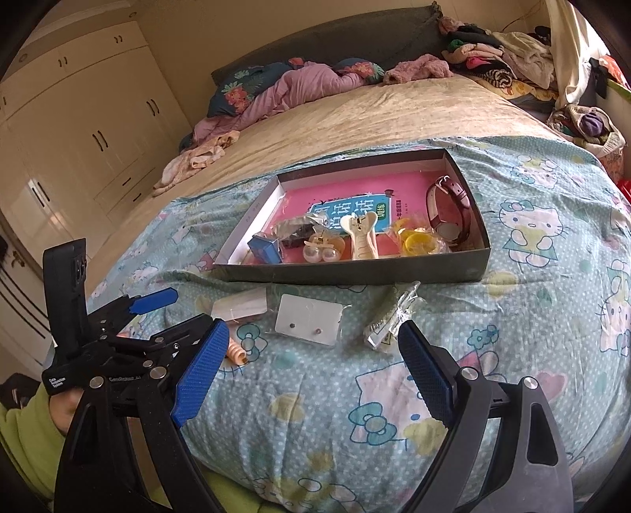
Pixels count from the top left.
the watch depth (from camera) ... 10.2 inches
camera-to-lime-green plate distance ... lime-green plate not visible
